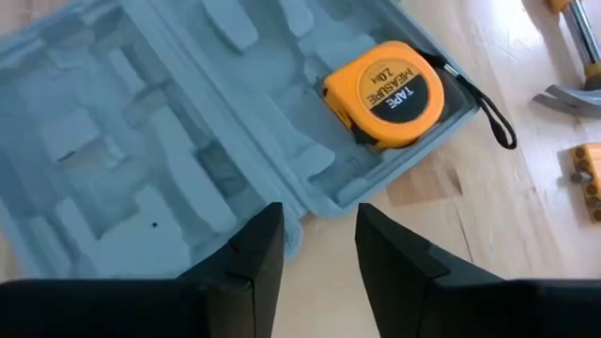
the hammer relative to the jaws, all three axes please
[A] 0.16 meters to the right, 0.03 meters down and 0.10 meters forward
[B] 0.16 meters to the left, 0.03 meters down and 0.10 meters forward
[C] 0.16 meters to the right, 0.03 meters up and 0.10 meters forward
[D] 0.16 meters to the left, 0.03 meters up and 0.10 meters forward
Answer: [C] 0.16 meters to the right, 0.03 meters up and 0.10 meters forward
